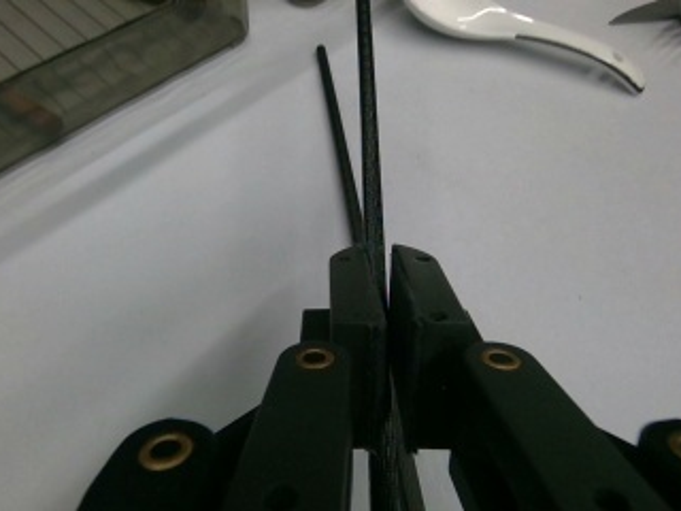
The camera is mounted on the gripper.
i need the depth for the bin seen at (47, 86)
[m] The camera is 0.156 m from the bin seen at (47, 86).
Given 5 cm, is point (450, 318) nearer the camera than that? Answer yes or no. No.
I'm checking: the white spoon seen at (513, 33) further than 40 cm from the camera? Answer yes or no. No.
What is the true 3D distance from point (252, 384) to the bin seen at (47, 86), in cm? approx 12.2 cm
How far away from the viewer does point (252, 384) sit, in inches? It's about 5.5 in away.
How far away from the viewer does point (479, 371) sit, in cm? 6.9 cm, roughly.
